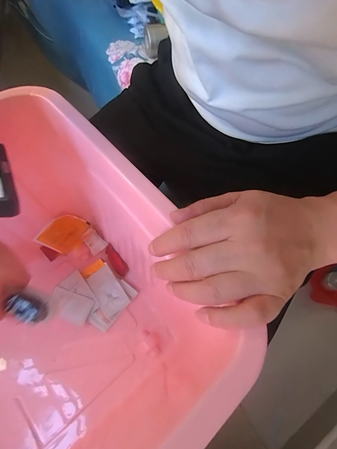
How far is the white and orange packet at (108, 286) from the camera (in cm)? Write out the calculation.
Opposite edges: (90, 265), (120, 313)
Real size ≈ 10.4 cm
Size in pixels = √((120 - 90)² + (313 - 265)²) = 57 px
Focal length ≈ 240 px
Distance = focal length · real size / size in pixels = 240 · 10.4 / 57 = 43.8 cm
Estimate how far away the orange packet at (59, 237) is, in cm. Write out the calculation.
Opposite edges: (43, 229), (81, 246)
Real size ≈ 7.9 cm
Size in pixels = √((81 - 43)² + (246 - 229)²) = 42 px
Distance = focal length · real size / size in pixels = 240 · 7.9 / 42 = 45.1 cm
